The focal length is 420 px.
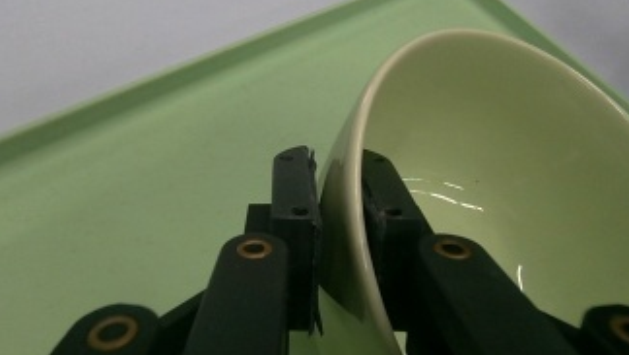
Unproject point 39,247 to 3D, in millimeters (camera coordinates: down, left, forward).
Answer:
(23, 89, 131)

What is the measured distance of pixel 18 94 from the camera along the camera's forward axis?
0.16m

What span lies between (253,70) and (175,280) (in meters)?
0.11

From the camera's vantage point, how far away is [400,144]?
139 mm

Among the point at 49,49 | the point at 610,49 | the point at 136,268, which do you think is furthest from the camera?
the point at 610,49

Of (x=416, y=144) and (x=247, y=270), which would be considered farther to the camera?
(x=416, y=144)

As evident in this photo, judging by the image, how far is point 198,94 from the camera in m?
0.18

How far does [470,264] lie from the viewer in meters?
0.07

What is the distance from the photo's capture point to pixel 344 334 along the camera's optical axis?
82 millimetres

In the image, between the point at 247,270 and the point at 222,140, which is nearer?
the point at 247,270

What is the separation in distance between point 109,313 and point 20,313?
0.285 ft

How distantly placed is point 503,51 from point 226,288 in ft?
0.30

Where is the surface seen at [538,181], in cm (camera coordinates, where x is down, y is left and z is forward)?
(0.1, -7.2, 14.1)

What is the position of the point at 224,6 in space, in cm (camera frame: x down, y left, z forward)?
(-9.2, 4.9, 22.0)

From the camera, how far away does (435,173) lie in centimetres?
15.4

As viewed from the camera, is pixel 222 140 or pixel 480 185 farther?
pixel 222 140

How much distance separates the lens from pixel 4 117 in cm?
15.0

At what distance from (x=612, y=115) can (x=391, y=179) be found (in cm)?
7.5

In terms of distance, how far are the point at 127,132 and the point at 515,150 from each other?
14.0cm

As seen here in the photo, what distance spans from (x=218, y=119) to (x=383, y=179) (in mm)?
112

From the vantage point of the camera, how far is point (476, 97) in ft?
0.42

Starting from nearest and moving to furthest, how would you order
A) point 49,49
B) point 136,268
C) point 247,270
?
point 247,270 < point 136,268 < point 49,49

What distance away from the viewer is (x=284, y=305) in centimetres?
5.9
